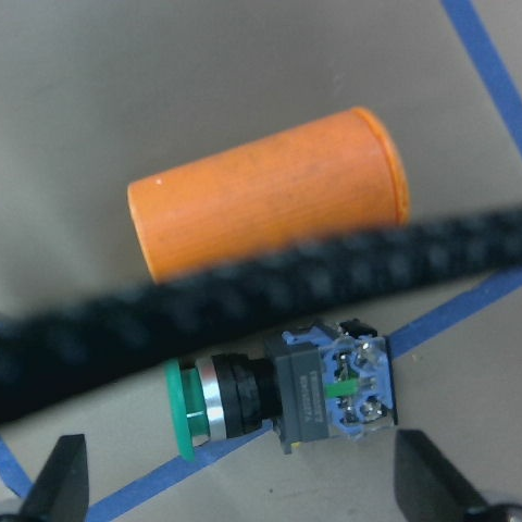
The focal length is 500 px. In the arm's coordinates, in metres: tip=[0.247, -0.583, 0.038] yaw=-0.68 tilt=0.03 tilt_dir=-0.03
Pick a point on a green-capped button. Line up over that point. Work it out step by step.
Green-capped button: pixel (282, 397)
Where the gripper would land: (233, 430)
Gap right in the picture: about 0.017 m
Gap up in the picture: about 0.010 m
Picture right, in the arm's axes = (cos(yaw), sin(yaw)) = (cos(-0.68), sin(-0.68)) = (0.778, -0.629)
Picture up, in the arm's axes = (-sin(yaw), cos(yaw)) = (0.629, 0.778)
Move = gap right * picture right + gap up * picture up = 0.017 * (0.778, -0.629) + 0.010 * (0.629, 0.778) = (0.020, -0.003) m
New position = tip + move = (0.247, -0.583) + (0.020, -0.003) = (0.267, -0.586) m
Distance to move = sqrt(0.020^2 + (-0.003)^2) = 0.02022 m
Already lined up (within 0.02 m)? 0.02022 >= 0.02, so no
